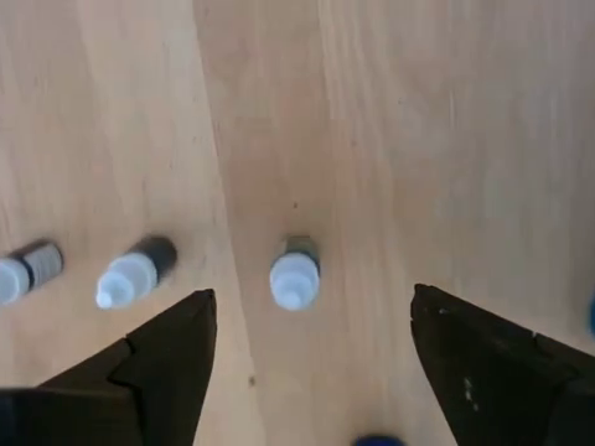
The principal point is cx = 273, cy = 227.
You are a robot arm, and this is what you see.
- Compute the offset of the small white-capped bottle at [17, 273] from the fingertips (where they meet when closed) in the camera frame, x right, y down, z forward, in cm.
= [-11.0, -0.1, 4.6]
